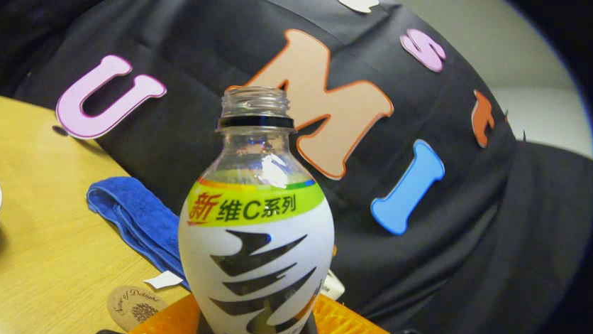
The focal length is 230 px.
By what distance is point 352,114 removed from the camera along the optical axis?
0.628 meters

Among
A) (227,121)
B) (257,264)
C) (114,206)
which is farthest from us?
(114,206)

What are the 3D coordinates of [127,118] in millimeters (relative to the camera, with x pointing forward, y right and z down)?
(551, -509, -188)

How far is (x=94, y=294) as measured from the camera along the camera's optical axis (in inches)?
5.73

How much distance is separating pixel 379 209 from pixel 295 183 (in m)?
0.659

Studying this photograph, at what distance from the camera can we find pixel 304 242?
70mm

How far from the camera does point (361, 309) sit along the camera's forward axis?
2.104 ft

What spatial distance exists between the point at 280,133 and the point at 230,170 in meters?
0.027

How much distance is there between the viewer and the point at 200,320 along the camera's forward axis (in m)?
0.081

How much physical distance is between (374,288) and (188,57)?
1.042 m

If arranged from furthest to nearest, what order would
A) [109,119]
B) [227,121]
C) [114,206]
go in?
1. [109,119]
2. [114,206]
3. [227,121]

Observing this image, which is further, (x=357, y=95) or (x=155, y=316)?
(x=357, y=95)

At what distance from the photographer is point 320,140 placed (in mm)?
619

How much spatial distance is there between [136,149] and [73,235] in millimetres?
438

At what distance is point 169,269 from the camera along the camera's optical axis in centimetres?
27.5

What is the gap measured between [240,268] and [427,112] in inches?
33.44

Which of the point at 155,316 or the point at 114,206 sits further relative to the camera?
the point at 114,206

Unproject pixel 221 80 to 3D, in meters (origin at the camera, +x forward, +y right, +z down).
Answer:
(0.583, -0.201, -0.283)

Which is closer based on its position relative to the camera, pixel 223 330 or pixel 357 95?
pixel 223 330

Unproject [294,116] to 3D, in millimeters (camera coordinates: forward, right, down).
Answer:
(593, -3, -152)

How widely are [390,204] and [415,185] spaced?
0.120m

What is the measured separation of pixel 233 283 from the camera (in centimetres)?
6.2

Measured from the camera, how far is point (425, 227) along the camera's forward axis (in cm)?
69.9
